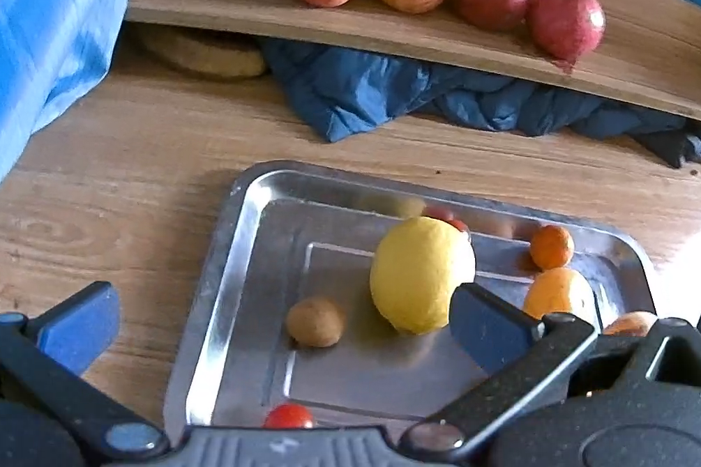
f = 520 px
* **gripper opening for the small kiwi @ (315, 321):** 1.2 inches
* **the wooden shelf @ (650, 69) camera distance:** 16.3 inches
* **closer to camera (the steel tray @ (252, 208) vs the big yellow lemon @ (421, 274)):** the big yellow lemon
